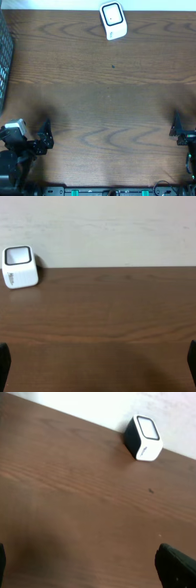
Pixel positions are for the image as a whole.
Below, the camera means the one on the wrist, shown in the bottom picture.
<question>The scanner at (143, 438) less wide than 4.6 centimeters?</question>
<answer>no</answer>
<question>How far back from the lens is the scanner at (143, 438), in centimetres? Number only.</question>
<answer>50</answer>
